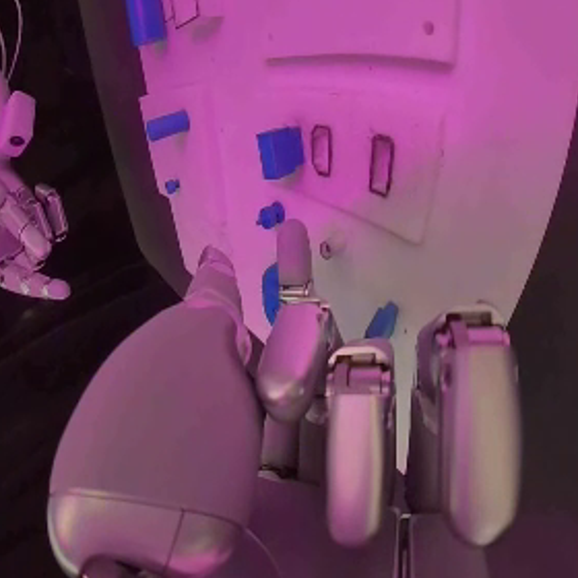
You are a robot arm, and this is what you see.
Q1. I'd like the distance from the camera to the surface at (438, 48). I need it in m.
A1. around 0.091 meters

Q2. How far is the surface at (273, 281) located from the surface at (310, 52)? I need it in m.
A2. around 0.135 meters

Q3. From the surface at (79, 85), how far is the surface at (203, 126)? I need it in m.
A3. around 0.817 meters

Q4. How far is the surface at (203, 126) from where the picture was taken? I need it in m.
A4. around 0.214 meters

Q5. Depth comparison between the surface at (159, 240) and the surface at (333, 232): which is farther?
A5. the surface at (159, 240)

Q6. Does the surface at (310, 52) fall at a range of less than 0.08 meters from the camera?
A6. no

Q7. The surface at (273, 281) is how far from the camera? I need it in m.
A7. around 0.222 meters

